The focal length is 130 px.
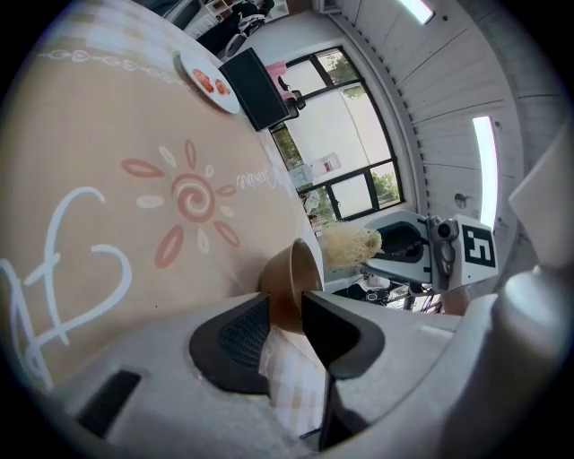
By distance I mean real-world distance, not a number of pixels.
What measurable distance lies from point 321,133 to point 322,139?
0.129 m

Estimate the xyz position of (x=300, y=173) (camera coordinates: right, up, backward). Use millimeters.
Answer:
(205, 857, -2098)

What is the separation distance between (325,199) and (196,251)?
292.8cm

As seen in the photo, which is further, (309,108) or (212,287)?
(309,108)

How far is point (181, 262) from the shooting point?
0.247ft

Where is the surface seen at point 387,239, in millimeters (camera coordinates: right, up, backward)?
(148, -20, -172)

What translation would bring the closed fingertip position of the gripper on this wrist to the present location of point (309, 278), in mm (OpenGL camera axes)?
(25, -22, -78)

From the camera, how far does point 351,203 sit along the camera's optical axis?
9.006 feet

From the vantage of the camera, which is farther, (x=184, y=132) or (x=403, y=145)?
(x=403, y=145)

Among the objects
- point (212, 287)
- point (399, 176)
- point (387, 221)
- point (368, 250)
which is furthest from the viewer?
point (399, 176)

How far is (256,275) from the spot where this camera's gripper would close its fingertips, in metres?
0.055

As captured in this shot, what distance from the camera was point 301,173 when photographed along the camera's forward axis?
2.094 m

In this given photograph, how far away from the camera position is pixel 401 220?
0.500 feet

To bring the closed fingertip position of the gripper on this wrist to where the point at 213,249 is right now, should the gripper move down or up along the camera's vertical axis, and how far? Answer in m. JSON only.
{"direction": "up", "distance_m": 0.034}

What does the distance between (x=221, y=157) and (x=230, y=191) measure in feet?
0.157

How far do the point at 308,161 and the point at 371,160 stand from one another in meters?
1.321

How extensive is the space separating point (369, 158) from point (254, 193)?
304.7 centimetres

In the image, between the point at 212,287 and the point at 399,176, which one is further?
the point at 399,176

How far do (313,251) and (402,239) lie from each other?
324 millimetres

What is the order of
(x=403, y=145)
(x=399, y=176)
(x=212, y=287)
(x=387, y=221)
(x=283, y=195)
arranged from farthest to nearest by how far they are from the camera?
(x=399, y=176), (x=403, y=145), (x=283, y=195), (x=387, y=221), (x=212, y=287)

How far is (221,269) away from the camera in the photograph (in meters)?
0.105

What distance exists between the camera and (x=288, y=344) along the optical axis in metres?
0.148

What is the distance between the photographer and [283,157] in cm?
262.0

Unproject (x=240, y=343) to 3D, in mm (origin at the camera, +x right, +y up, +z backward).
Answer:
(-29, -74, -67)

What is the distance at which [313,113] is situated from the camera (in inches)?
86.54

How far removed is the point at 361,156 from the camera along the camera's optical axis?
7.738 ft

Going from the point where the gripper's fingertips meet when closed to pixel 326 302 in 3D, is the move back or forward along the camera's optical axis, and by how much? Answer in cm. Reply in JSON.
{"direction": "back", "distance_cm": 2.4}
